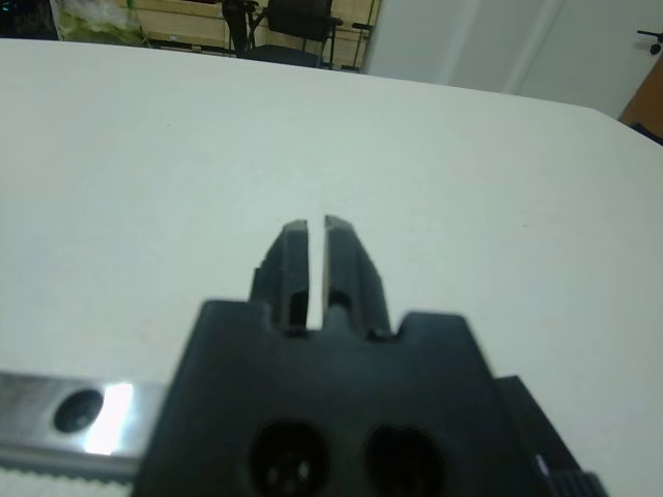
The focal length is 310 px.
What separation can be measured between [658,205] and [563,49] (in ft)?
9.121

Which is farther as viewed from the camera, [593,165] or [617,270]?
[593,165]

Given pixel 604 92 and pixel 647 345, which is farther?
pixel 604 92

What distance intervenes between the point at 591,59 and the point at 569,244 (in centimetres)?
274.1

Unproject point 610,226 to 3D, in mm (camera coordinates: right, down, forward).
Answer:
(243, -20, 247)

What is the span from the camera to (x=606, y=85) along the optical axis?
1.886 metres

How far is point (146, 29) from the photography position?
7.589 ft

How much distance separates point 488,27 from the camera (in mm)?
2445

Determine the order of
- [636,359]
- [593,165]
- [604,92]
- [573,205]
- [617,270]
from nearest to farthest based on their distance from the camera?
[636,359] → [617,270] → [573,205] → [593,165] → [604,92]

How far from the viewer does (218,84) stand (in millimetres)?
321

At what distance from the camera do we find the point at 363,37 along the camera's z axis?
2594 millimetres

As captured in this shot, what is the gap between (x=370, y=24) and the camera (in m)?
2.523

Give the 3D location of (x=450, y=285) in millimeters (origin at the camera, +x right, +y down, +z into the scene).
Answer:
(76, 20, 173)

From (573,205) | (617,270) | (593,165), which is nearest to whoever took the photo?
(617,270)

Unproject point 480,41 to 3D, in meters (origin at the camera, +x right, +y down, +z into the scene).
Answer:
(1.367, -1.743, 2.518)

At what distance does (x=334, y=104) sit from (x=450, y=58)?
2.956 m

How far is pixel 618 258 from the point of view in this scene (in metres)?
0.216

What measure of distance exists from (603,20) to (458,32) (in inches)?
38.53

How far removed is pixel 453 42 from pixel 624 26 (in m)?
1.149

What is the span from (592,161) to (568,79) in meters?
2.599

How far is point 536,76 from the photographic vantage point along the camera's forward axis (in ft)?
7.903

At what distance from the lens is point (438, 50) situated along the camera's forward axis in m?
2.581
